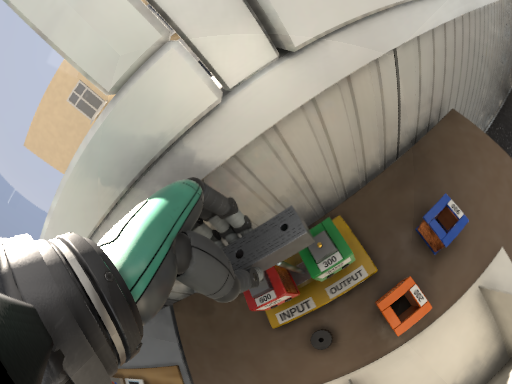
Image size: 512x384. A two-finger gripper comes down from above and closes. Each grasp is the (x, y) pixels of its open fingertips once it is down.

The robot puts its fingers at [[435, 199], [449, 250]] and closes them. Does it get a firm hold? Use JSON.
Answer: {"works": true}

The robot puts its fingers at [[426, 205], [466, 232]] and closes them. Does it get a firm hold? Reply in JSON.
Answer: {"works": true}

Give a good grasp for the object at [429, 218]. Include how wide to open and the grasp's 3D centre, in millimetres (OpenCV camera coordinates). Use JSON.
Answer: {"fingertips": [[419, 213], [463, 236]], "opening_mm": 89, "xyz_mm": [283, 50, 211]}

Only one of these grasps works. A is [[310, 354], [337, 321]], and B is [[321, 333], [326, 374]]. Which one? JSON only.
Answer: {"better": "A", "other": "finger_hits_object"}

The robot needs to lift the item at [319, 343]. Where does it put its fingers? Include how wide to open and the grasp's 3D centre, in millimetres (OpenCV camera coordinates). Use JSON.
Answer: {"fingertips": [[311, 326], [334, 349]], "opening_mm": 57, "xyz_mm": [107, 234, 250]}

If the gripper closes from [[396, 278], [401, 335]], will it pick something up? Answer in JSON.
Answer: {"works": true}

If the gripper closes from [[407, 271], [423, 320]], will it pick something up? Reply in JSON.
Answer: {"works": true}

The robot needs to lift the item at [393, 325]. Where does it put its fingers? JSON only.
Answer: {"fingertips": [[379, 322], [422, 287]]}

